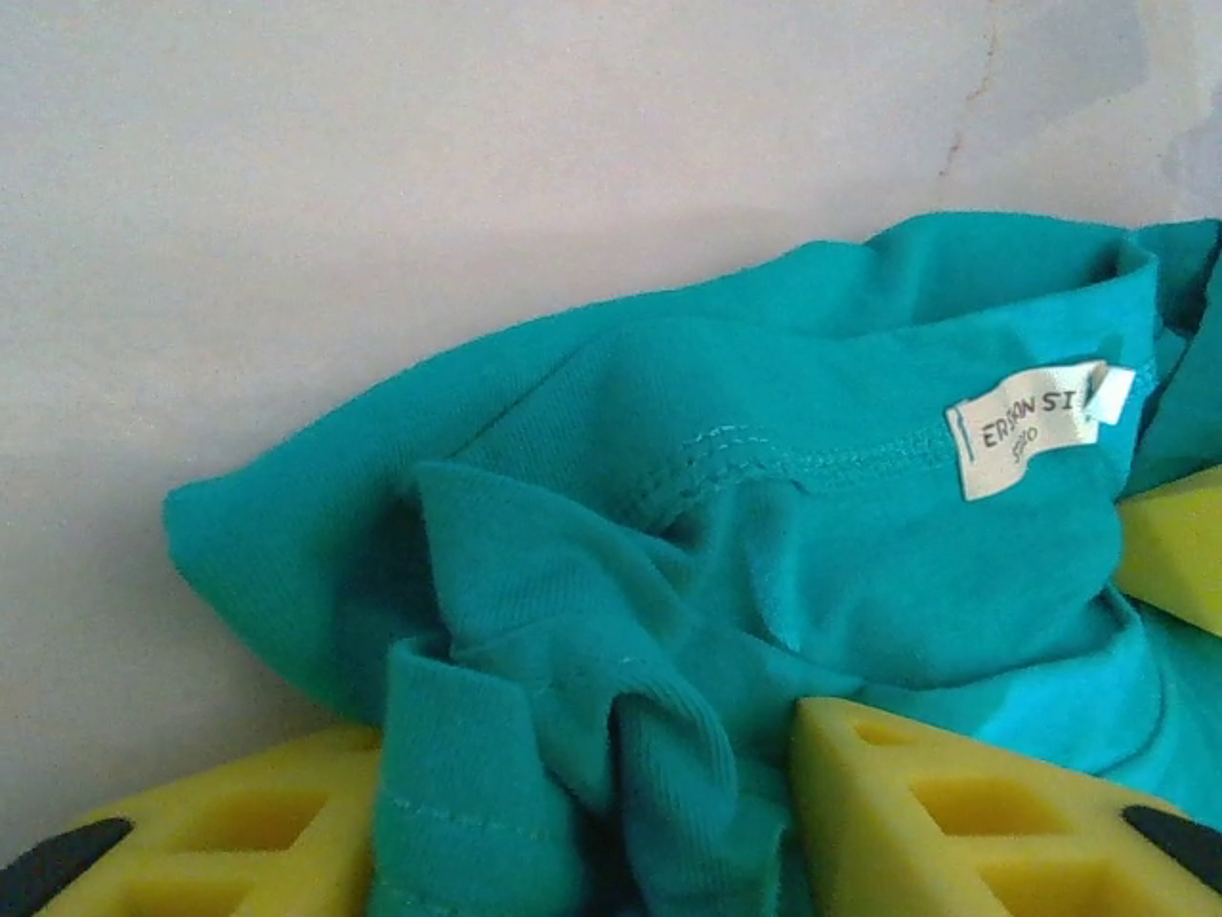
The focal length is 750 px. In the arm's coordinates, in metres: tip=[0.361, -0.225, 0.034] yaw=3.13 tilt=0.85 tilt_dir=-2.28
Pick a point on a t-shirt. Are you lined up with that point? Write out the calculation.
T-shirt: at (631, 575)
Spot straight below the gripper: (624, 737)
Error right in the image ≈ -0.012 m
Error up in the image ≈ 0.020 m
Image right, in the arm's axes = (cos(yaw), sin(yaw)) = (cos(3.13), sin(3.13)) = (-1.000, 0.012)
Image up, in the arm's axes = (-sin(yaw), cos(yaw)) = (-0.012, -1.000)
Move = error right × image right + error up × image up = -0.012 × (-1.000, 0.012) + 0.020 × (-0.012, -1.000) = (0.012, -0.020) m
New position = tip + move = (0.361, -0.225) + (0.012, -0.020) = (0.373, -0.245) m
Length of the move = √(0.012² + (-0.020)²) = 0.023 m
Lined up (within 0.02 m)? 0.023 ≥ 0.02, so no
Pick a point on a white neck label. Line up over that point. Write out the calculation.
White neck label: at (1030, 426)
Spot straight below the gripper: (624, 737)
Error right in the image ≈ 0.067 m
Error up in the image ≈ 0.044 m
Image right, in the arm's axes = (cos(yaw), sin(yaw)) = (cos(3.13), sin(3.13)) = (-1.000, 0.012)
Image up, in the arm's axes = (-sin(yaw), cos(yaw)) = (-0.012, -1.000)
Move = error right × image right + error up × image up = 0.067 × (-1.000, 0.012) + 0.044 × (-0.012, -1.000) = (-0.068, -0.043) m
New position = tip + move = (0.361, -0.225) + (-0.068, -0.043) = (0.293, -0.268) m
Length of the move = √((-0.068)² + (-0.043)²) = 0.080 m
Lined up before moving (within 0.02 m)? 0.080 ≥ 0.02, so no
